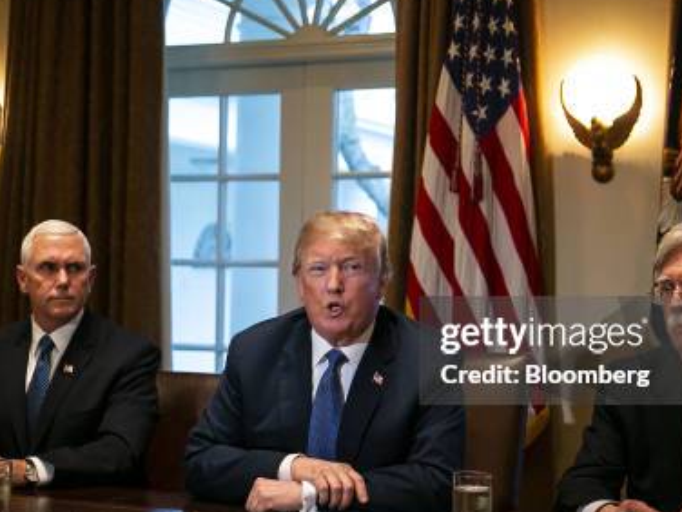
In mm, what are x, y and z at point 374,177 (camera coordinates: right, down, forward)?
(145, -341, 5032)

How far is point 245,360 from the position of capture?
2923mm

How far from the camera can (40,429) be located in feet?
10.8

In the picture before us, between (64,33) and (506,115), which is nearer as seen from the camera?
(506,115)

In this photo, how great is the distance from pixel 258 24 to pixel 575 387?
92.8 inches

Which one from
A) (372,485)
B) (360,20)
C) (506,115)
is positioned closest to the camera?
(372,485)

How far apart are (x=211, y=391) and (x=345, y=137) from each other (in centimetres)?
207

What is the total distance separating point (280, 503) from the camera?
2345 millimetres

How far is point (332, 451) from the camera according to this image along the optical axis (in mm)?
2804

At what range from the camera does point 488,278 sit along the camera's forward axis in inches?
167

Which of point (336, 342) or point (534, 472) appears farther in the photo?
point (534, 472)

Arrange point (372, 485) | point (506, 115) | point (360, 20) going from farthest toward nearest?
point (360, 20) > point (506, 115) > point (372, 485)

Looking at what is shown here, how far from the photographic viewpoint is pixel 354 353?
290 cm

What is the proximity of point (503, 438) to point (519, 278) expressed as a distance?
4.43ft

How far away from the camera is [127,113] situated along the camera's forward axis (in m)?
5.03

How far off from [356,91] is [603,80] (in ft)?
3.95

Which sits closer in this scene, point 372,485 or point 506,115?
point 372,485

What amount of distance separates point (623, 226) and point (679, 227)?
75.1 inches

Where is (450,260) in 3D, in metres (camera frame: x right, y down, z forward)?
(0.40, 0.02, 4.23)

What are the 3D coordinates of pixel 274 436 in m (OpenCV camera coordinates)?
(-0.16, 0.44, 2.84)

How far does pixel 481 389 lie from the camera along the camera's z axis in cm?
307

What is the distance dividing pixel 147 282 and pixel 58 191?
0.59m

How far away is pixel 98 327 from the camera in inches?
138
